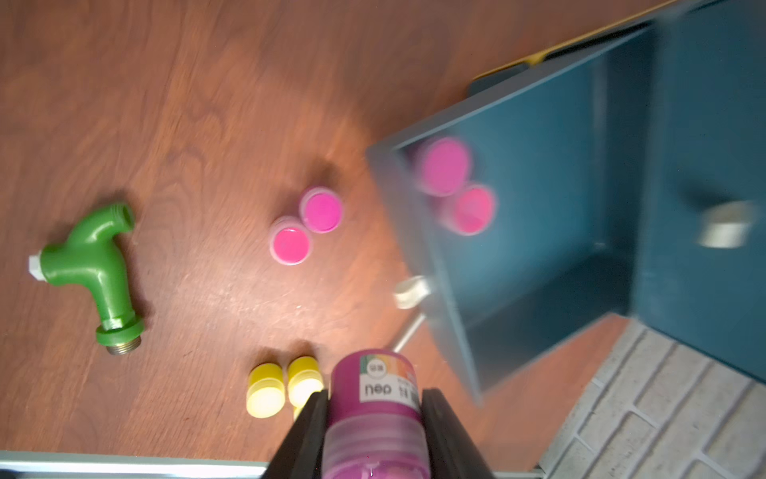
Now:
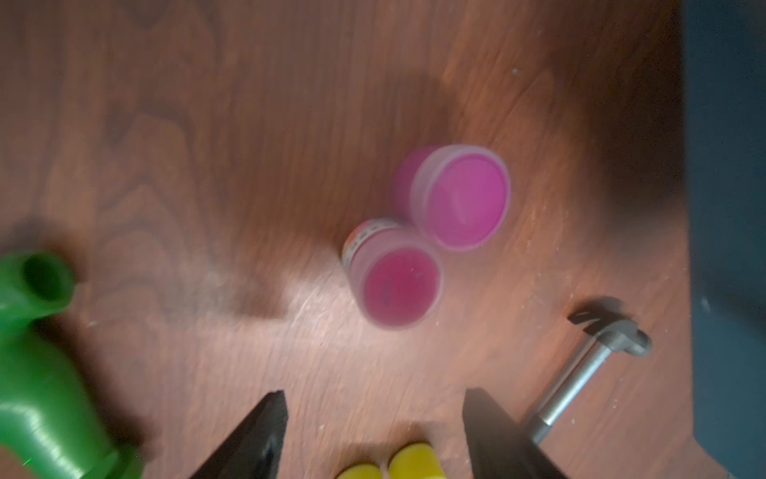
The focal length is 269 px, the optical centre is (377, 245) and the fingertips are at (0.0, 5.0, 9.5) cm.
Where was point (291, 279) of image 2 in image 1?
[242, 237]
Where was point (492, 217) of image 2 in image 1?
[333, 221]
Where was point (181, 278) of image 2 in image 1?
[185, 228]
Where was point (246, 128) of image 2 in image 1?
[230, 165]
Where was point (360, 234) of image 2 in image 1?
[278, 220]
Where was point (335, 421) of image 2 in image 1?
[257, 328]
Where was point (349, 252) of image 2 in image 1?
[271, 227]
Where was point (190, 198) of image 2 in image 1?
[197, 191]
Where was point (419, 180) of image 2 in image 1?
[303, 200]
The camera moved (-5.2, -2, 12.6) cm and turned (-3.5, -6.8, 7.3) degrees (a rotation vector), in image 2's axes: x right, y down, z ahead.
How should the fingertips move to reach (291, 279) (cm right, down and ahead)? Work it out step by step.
Match in image 1: (242, 237)
Lens distortion: small, but non-square pixels can throw off triangulation
Estimated depth ≈ 11.6 cm
Right of the camera ≈ -3.7 cm
Down from the camera ≈ 1.3 cm
Offset = (right, down, depth) - fingertips = (-3.7, 1.3, 11.6) - (0.0, 5.0, 9.5) = (-3.7, -3.7, 2.1) cm
Between the fingers? no
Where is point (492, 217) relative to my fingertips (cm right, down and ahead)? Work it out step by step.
Match in image 1: (333, 221)
Lens distortion: small
Without the rotation = (333, 221) rotated by (3.5, 6.8, -7.3) degrees = (361, 209)
Shift in x = 361 - 492 = -131 px
Pixels from centre = 361 - 377 = -16 px
Depth = (focal length × move right - pixels from centre × move ahead) / shift = (269 × (-5.2) - (-16) × 12.6) / (-131) = (-1398.8 - (-201.6)) / (-131) = -1197.2 / (-131) = 9.1 cm
Right of the camera = (x - centre x) × depth / focal length = (492 - 377) × 9.1 / 269 = 3.9 cm
Down from the camera = (y - centre y) × depth / focal length = (217 - 245) × 9.1 / 269 = -0.9 cm
Offset = (right, down, depth) - fingertips = (3.9, -0.9, 9.1) - (0.0, 5.0, 9.5) = (3.9, -5.9, -0.4) cm
Between the fingers? no
